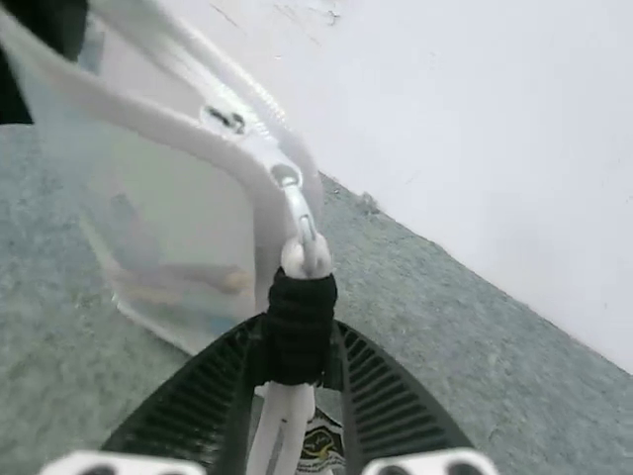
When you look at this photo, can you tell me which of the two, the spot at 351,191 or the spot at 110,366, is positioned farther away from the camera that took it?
spot at 351,191
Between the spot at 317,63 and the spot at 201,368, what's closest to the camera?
spot at 201,368
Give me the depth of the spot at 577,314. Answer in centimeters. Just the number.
41.7
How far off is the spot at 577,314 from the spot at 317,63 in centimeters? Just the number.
41.5
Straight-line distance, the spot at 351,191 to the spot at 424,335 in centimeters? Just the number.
24.4
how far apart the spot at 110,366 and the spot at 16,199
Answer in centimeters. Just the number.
21.1
